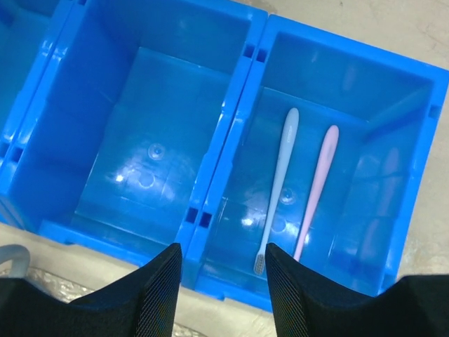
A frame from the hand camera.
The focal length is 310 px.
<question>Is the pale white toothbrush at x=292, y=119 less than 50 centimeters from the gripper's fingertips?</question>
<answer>yes</answer>
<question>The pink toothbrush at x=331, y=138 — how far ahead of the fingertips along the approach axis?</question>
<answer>~18.7 centimeters</answer>
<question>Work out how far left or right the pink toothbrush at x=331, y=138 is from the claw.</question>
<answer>11.8 centimeters right</answer>
